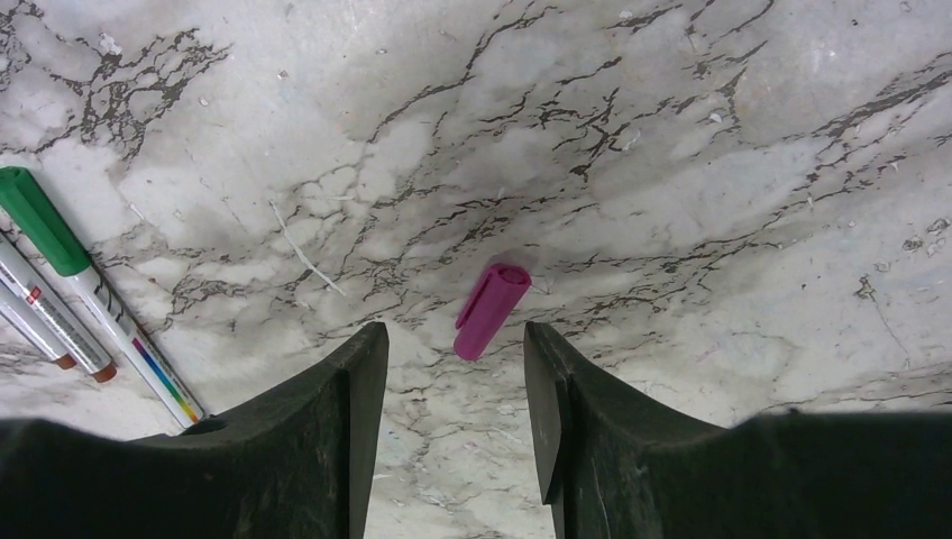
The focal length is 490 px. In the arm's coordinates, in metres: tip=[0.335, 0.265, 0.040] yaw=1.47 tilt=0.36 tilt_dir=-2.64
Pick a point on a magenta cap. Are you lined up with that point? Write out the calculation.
Magenta cap: at (504, 283)
Going straight down, the gripper lands at: (471, 293)
Gap right in the image: about 0.012 m
Gap up in the image: about 0.009 m
Image right, in the arm's axes = (cos(yaw), sin(yaw)) = (cos(1.47), sin(1.47)) = (0.101, 0.995)
Image up, in the arm's axes = (-sin(yaw), cos(yaw)) = (-0.995, 0.101)
Move = gap right * image right + gap up * image up = 0.012 * (0.101, 0.995) + 0.009 * (-0.995, 0.101) = (-0.008, 0.013) m
New position = tip + move = (0.335, 0.265) + (-0.008, 0.013) = (0.327, 0.278) m
Length of the move = sqrt((-0.008)^2 + 0.013^2) = 0.015 m
Lined up (within 0.02 m)? 0.015 < 0.02, so yes
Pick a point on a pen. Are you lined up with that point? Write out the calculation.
Pen: at (25, 201)
Going straight down, the gripper lands at: (471, 293)
Gap right in the image: about -0.161 m
Gap up in the image: about 0.024 m
Image right, in the arm's axes = (cos(yaw), sin(yaw)) = (cos(1.47), sin(1.47)) = (0.101, 0.995)
Image up, in the arm's axes = (-sin(yaw), cos(yaw)) = (-0.995, 0.101)
Move = gap right * image right + gap up * image up = -0.161 * (0.101, 0.995) + 0.024 * (-0.995, 0.101) = (-0.040, -0.158) m
New position = tip + move = (0.335, 0.265) + (-0.040, -0.158) = (0.295, 0.107) m
Length of the move = sqrt((-0.040)^2 + (-0.158)^2) = 0.163 m
Lined up (within 0.02 m)? 0.163 >= 0.02, so no
